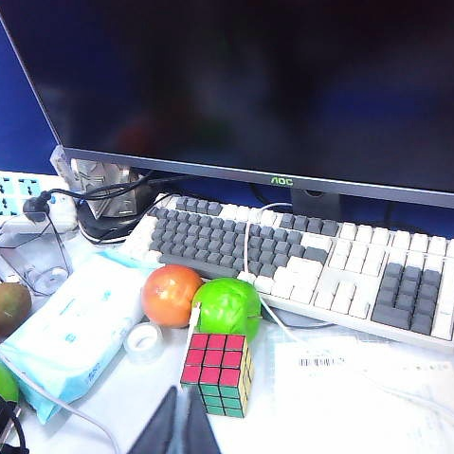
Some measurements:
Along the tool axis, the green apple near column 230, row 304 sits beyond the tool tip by 28.6 centimetres.
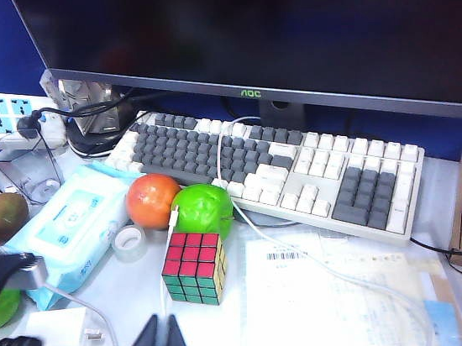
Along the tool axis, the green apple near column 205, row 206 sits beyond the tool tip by 30.4 centimetres.
